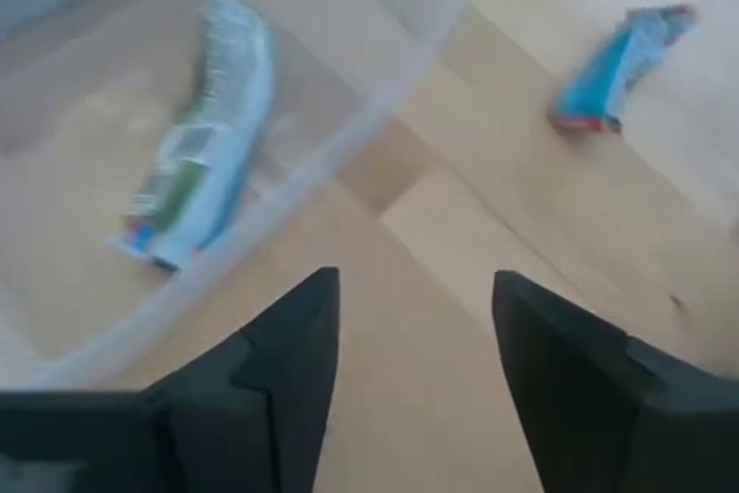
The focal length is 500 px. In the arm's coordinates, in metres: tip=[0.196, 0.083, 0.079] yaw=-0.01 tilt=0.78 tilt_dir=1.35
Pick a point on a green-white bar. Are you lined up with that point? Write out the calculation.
Green-white bar: pixel (198, 123)
Spot straight below the gripper: (353, 355)
Offset right in the picture ≈ -0.065 m
Offset up in the picture ≈ 0.079 m
Picture right, in the arm's axes = (cos(yaw), sin(yaw)) = (cos(-0.01), sin(-0.01)) = (1.000, -0.010)
Picture up, in the arm's axes = (-sin(yaw), cos(yaw)) = (0.010, 1.000)
Move = offset right · picture right + offset up · picture up = -0.065 · (1.000, -0.010) + 0.079 · (0.010, 1.000) = (-0.064, 0.080) m
Goal = tip + move = (0.196, 0.083) + (-0.064, 0.080) = (0.132, 0.163) m
Length of the move = √((-0.064)² + 0.080²) = 0.102 m
Lined up (within 0.02 m)? 0.102 ≥ 0.02, so no
